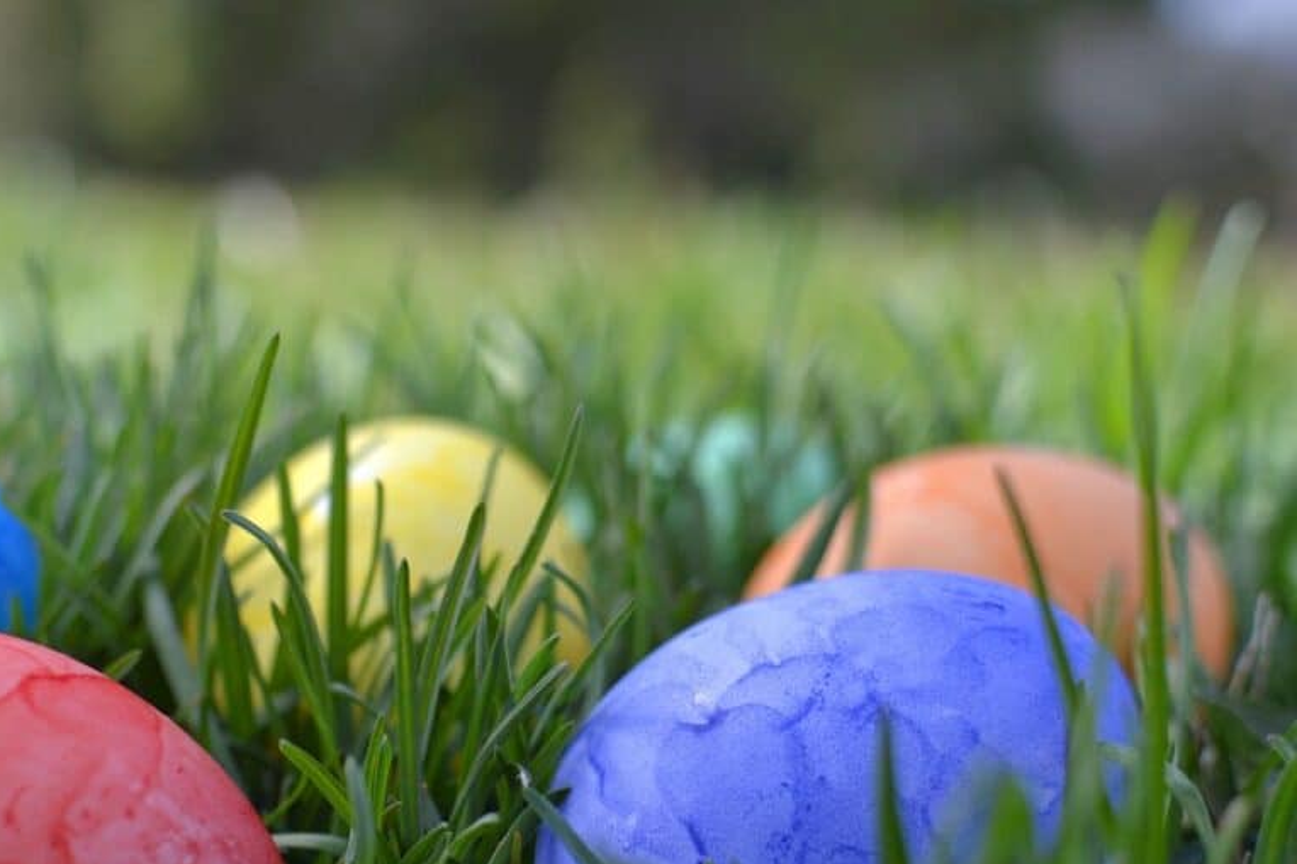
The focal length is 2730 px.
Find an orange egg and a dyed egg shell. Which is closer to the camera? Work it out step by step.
Orange egg: pixel (988, 545), depth ≈ 33.3 cm
Dyed egg shell: pixel (812, 734), depth ≈ 26.5 cm
Comparison: 26.5 < 33.3
Answer: dyed egg shell
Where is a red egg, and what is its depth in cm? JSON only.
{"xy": [19, 829], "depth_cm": 24.5}
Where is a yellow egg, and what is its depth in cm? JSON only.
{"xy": [409, 521], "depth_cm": 33.0}
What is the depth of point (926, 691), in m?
0.268
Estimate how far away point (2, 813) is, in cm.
24.6
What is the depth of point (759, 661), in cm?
27.3
